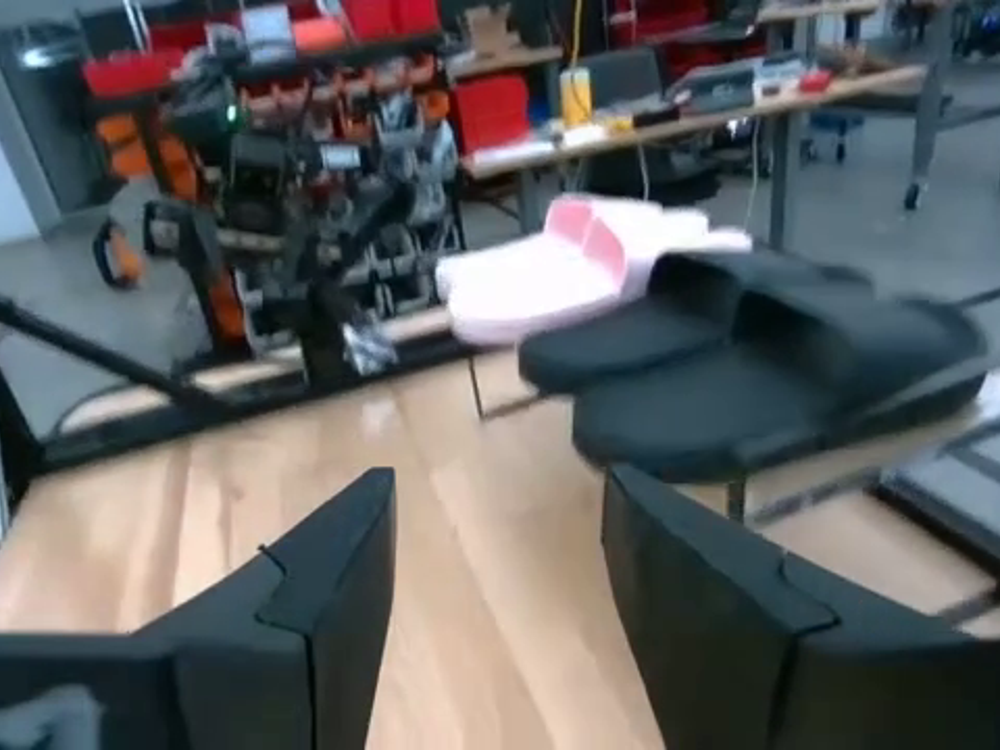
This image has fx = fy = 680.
side offset from the fingertips to the black slide near <676, 321>: Right 0.151 m.
the black slide near <676, 321> offset from the fingertips along pointing direction: 0.339 m.
